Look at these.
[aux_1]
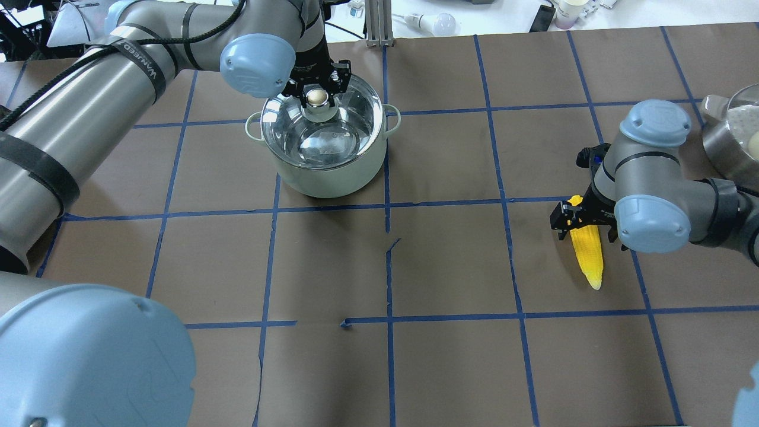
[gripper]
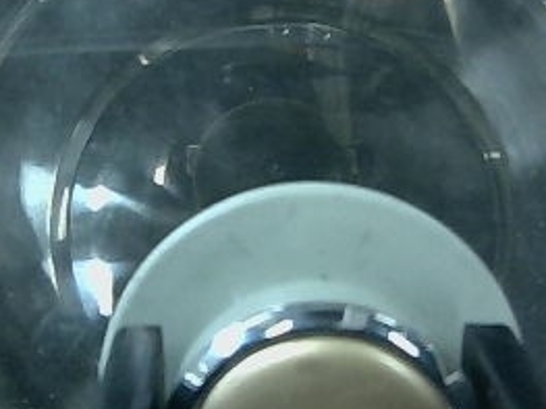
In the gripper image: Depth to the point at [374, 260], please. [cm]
Approx. 15.5 cm
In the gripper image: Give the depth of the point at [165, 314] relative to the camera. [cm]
Approx. 15.5 cm
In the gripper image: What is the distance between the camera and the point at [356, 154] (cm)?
Approx. 20.3 cm
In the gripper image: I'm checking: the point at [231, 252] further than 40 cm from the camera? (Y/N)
N
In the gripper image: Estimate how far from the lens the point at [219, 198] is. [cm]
Approx. 20.0 cm
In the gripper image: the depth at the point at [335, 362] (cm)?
Approx. 13.6 cm
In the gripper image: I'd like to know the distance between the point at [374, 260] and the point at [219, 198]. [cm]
Approx. 5.4 cm
